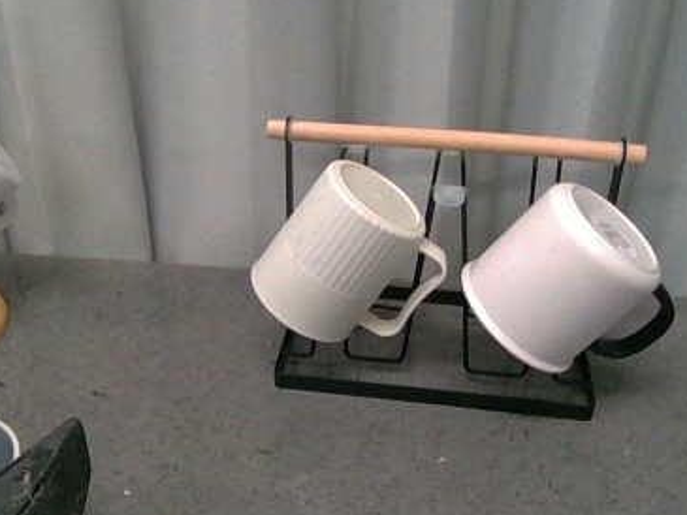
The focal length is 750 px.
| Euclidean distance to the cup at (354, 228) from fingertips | 356 mm |
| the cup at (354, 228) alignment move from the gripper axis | 11 mm to the right; 135 mm down |
